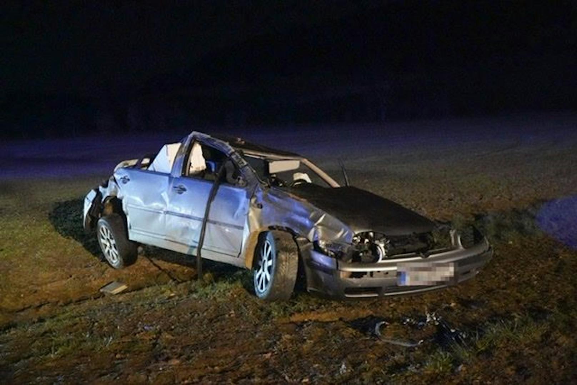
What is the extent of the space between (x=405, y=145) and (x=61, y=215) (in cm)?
1282

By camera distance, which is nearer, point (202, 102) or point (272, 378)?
point (272, 378)

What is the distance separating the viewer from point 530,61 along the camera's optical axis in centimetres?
5206

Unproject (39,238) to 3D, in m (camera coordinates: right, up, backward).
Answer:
(-3.33, -0.62, -8.55)

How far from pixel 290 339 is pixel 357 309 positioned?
0.83m

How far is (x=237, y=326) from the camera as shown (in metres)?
4.94

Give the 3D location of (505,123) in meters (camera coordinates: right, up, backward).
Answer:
(9.50, 3.04, -28.00)

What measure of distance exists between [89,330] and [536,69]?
50.0m

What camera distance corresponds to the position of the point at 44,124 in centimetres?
3734

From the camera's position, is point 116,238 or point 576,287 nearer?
point 576,287

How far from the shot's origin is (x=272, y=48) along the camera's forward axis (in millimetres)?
72625

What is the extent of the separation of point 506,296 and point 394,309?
3.40 feet

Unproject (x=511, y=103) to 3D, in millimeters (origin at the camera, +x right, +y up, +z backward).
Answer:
(13994, 5577, -40188)

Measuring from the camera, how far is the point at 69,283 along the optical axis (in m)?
6.79

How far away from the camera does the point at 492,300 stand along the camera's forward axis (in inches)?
211

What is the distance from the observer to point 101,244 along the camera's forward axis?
7.20m

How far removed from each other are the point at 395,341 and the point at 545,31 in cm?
6835

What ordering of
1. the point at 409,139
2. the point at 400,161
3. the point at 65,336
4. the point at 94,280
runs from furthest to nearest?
the point at 409,139, the point at 400,161, the point at 94,280, the point at 65,336

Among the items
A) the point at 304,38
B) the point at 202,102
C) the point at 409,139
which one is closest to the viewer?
the point at 409,139

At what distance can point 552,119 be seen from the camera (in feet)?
93.0

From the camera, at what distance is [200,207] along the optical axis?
6.05 meters

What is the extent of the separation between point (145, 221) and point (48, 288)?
1.22 metres

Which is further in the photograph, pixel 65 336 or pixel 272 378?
pixel 65 336
